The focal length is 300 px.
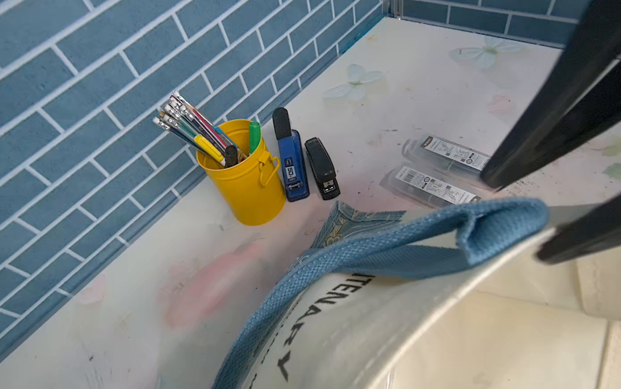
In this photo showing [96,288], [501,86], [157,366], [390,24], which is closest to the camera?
[157,366]

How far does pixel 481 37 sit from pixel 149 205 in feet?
2.310

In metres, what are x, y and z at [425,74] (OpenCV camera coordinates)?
(0.218, -0.207, 0.613)

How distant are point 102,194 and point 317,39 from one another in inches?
19.47

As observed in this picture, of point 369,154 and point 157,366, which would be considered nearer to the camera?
point 157,366

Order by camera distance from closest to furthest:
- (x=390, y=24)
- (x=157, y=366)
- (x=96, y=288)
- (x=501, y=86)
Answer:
1. (x=157, y=366)
2. (x=96, y=288)
3. (x=501, y=86)
4. (x=390, y=24)

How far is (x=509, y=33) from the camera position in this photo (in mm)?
651

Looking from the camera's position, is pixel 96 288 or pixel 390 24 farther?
pixel 390 24

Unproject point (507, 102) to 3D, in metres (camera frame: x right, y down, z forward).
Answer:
(0.321, -0.135, 0.521)

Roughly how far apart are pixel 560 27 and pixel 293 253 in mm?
616

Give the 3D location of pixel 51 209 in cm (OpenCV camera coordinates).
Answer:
(-38.4, 2.3, 44.0)

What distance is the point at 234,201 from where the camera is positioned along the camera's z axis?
1.457 ft

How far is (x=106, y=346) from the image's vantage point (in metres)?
0.405

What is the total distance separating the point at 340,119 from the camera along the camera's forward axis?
0.584 metres

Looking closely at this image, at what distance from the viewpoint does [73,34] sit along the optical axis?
0.396 m

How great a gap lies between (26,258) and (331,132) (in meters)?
0.520

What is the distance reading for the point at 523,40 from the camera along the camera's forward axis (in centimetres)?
64.1

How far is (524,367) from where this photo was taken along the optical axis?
18.9 centimetres

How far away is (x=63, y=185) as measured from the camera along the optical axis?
44.0cm

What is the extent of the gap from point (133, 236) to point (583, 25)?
60.8 cm

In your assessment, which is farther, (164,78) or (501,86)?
(501,86)

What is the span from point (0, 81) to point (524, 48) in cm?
79.4

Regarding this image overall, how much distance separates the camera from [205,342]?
375 mm
